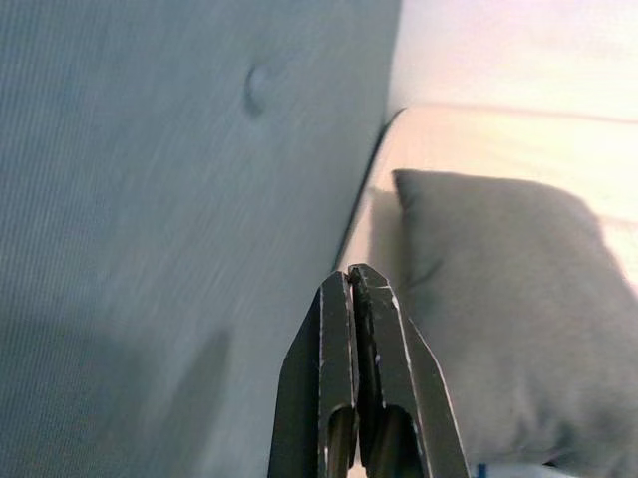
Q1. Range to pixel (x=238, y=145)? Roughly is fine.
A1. 18 cm.

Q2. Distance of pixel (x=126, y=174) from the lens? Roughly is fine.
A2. 12 cm.

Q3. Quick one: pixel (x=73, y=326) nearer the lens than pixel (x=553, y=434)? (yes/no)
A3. Yes.

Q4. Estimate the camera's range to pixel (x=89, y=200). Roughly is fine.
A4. 11 cm.

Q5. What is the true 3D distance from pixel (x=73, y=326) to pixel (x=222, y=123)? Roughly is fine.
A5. 9 cm.

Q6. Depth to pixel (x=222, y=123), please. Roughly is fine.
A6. 16 cm.

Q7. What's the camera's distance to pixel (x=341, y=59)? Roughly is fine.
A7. 34 cm.

